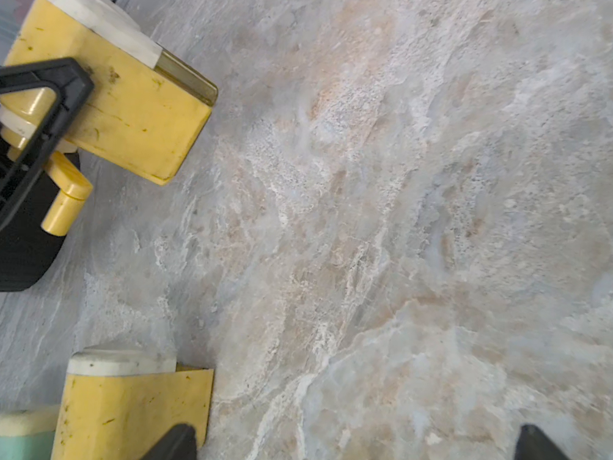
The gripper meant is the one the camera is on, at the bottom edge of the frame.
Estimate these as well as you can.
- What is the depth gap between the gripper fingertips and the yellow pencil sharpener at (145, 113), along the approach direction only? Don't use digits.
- fifteen centimetres
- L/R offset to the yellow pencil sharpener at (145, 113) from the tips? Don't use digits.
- left: eleven centimetres
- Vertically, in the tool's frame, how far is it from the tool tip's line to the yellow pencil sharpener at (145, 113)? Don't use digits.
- up: four centimetres
